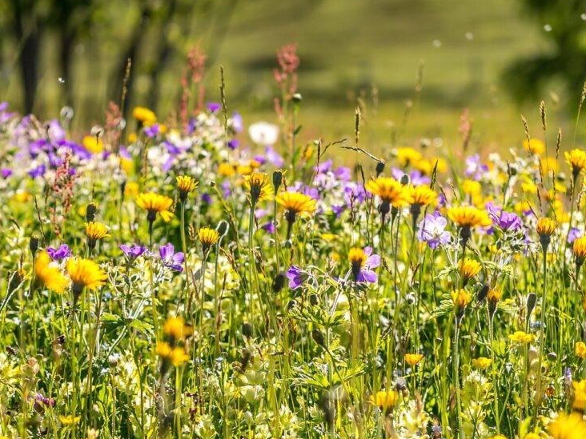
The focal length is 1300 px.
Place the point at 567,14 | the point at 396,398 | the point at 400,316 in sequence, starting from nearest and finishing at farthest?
the point at 396,398, the point at 400,316, the point at 567,14

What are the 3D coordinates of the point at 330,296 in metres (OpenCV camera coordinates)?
(0.11, 0.23, 3.85)

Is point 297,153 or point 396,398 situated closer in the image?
point 396,398

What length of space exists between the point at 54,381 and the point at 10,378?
0.80 feet

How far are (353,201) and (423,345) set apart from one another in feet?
1.97

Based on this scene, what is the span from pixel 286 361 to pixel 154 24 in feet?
51.3

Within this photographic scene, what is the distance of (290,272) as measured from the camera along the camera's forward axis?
13.0ft

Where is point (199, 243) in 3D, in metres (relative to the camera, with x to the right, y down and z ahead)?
(-0.26, 0.07, 3.71)

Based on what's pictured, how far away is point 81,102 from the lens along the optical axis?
1180 cm

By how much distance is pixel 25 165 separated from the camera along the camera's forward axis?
511 centimetres

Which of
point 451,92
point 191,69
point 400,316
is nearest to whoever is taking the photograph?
point 400,316

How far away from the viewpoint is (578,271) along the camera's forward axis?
3.84 meters

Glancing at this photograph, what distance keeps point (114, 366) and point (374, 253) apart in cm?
97

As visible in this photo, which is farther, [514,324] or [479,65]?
[479,65]

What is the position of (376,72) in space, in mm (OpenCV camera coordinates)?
(4698, -8414, 77337)

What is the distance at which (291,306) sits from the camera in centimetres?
380

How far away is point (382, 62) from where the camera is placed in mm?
82125

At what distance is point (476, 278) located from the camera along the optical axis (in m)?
4.11

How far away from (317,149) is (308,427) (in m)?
0.95

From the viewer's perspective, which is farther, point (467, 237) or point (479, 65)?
point (479, 65)

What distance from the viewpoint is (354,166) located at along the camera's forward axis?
15.7ft

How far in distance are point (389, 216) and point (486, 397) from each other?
2.20ft

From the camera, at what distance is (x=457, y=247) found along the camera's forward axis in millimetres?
3867
